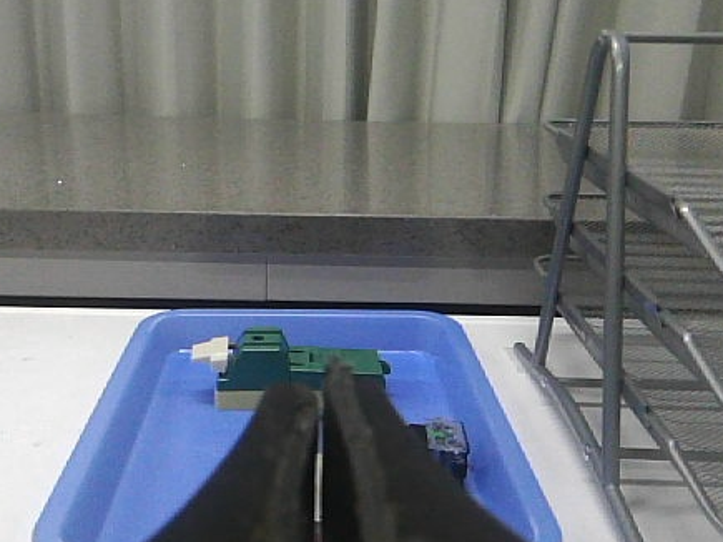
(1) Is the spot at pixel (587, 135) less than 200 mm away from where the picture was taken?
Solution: No.
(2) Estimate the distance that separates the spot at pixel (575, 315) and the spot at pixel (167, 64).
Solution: 891 mm.
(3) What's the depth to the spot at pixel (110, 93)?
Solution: 1302 mm.
